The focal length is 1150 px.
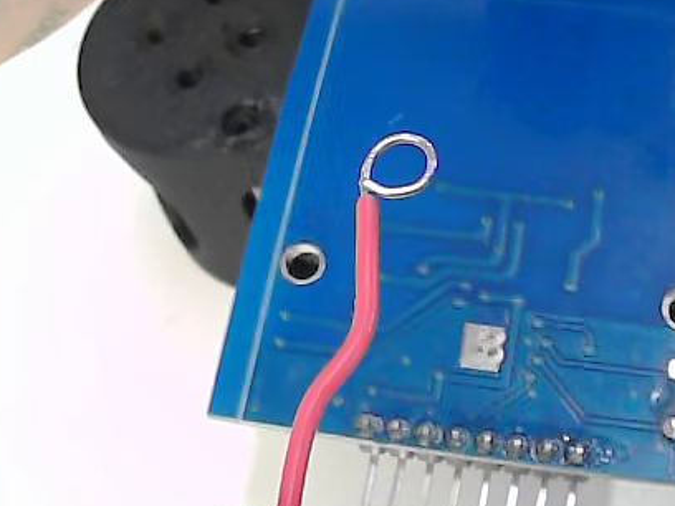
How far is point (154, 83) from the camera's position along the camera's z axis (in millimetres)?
253

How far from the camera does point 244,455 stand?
0.290m

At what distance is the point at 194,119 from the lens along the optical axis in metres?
0.247

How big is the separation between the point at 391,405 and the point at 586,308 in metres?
0.040

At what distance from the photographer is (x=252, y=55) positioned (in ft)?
0.827

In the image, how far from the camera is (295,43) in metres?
0.252

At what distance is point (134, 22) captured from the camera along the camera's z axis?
262mm

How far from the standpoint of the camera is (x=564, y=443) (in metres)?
0.196

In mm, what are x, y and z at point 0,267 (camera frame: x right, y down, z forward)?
(-102, 3, 331)

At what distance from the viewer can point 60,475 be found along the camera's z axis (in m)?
0.298

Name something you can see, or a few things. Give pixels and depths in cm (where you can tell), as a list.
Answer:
- black holder (172, 75): 25.3 cm
- wire (354, 331)

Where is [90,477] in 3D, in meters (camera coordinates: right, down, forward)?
(-0.067, 0.060, 0.296)

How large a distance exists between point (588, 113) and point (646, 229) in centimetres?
2.9

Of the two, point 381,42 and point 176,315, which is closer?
point 381,42

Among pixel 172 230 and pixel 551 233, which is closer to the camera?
pixel 551 233

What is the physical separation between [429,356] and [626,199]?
0.049 metres

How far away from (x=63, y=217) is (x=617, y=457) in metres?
0.197

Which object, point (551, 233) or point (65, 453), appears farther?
point (65, 453)
